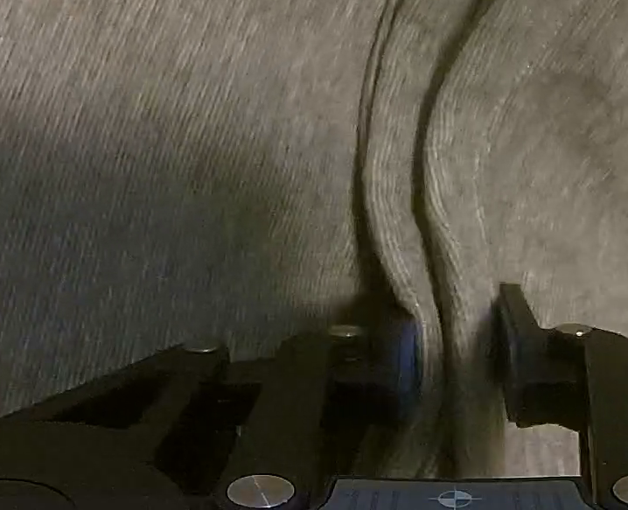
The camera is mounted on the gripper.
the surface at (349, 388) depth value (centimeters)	9.6
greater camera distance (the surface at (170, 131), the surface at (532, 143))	surface at (532, 143)
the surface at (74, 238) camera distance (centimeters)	11.0
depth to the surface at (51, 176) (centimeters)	10.9
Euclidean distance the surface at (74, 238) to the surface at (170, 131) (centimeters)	2.6
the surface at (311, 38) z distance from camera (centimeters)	12.9
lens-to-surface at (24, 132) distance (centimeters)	10.8
